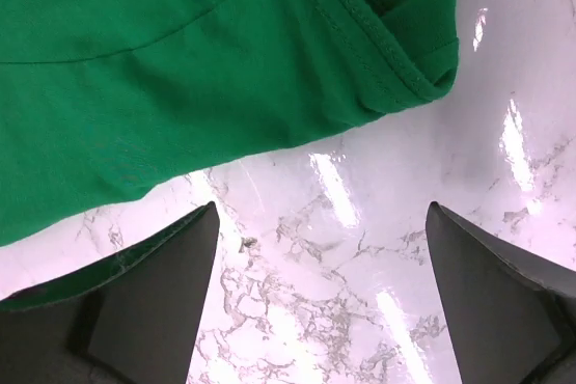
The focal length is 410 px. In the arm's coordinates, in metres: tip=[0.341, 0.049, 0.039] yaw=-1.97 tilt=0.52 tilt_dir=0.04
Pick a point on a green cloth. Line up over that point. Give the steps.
Green cloth: at (174, 43)
Where the gripper would land: (337, 182)
Gap right in the picture ≈ -0.061 m
Gap up in the picture ≈ 0.058 m
Picture right, in the arm's axes = (cos(yaw), sin(yaw)) = (cos(-1.97), sin(-1.97)) = (-0.389, -0.921)
Picture up, in the arm's axes = (-sin(yaw), cos(yaw)) = (0.921, -0.389)
Move = gap right · picture right + gap up · picture up = -0.061 · (-0.389, -0.921) + 0.058 · (0.921, -0.389) = (0.077, 0.034) m
Target = tip + move = (0.341, 0.049) + (0.077, 0.034) = (0.418, 0.083) m
Length of the move = √(0.077² + 0.034²) = 0.084 m
Already lined up (within 0.02 m)? 0.084 ≥ 0.02, so no
